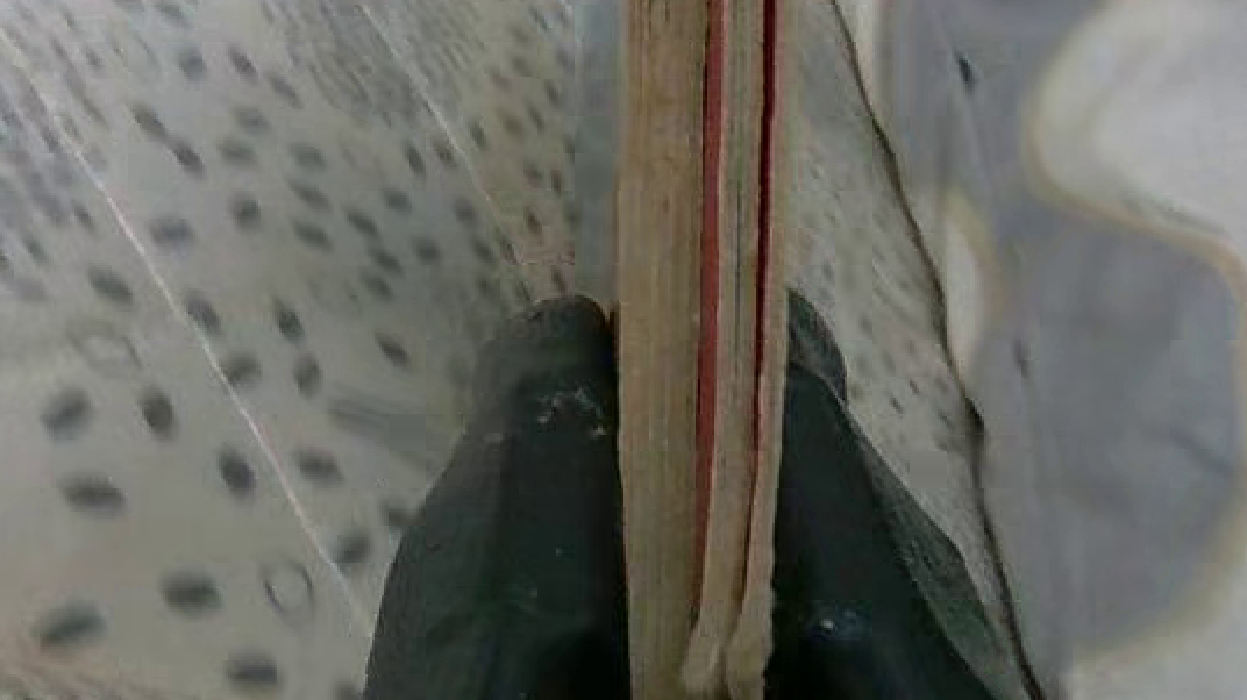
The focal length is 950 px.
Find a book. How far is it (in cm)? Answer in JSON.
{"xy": [701, 291], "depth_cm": 6.2}
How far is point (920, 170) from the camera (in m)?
0.42
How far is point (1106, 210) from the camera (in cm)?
33.5
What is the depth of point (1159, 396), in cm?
29.2
